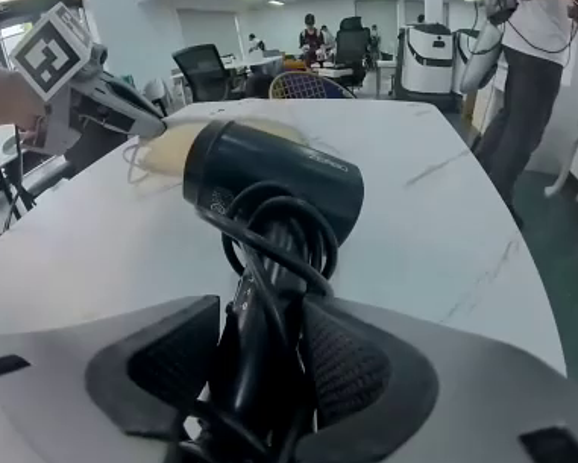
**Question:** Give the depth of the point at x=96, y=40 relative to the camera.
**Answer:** 93.0 inches

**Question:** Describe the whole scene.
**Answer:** A gripper is holding a dark object with a coiled cord above a white table in a bright indoor room. Another gripper-like device with a square marker on it is at the left. Office chairs, people and some large white and black machines are in the background.

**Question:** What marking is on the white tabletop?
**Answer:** Thin grey marble-like veins

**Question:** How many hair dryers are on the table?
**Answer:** There is one hair dryer.

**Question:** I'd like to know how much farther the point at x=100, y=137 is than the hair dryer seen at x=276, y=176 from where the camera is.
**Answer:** 34.8 inches

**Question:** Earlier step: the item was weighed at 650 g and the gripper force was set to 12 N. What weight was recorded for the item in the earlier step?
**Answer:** The item was recorded at 650 g.

